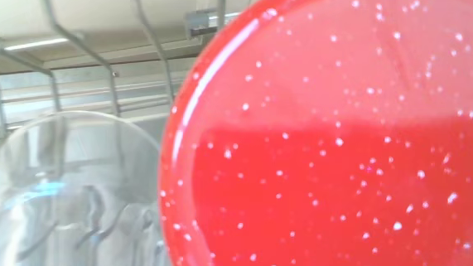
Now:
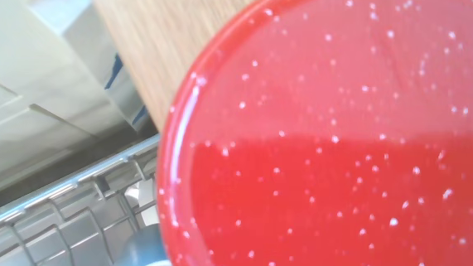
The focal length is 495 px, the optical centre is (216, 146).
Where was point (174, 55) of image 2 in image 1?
out of view
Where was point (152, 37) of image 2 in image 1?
out of view
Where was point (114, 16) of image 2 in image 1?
out of view
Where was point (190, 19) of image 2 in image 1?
out of view
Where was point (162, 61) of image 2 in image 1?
out of view
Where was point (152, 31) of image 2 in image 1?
out of view
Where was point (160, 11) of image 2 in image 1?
out of view
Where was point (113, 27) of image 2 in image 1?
out of view
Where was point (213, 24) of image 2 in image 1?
out of view
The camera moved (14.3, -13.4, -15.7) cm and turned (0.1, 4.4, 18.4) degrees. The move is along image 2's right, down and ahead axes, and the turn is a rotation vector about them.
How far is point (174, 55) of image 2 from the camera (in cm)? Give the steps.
Match in image 1: out of view, so can't triangulate
Depth ≈ 17.2 cm
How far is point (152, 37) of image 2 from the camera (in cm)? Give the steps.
Match in image 1: out of view, so can't triangulate
Depth ≈ 17.1 cm
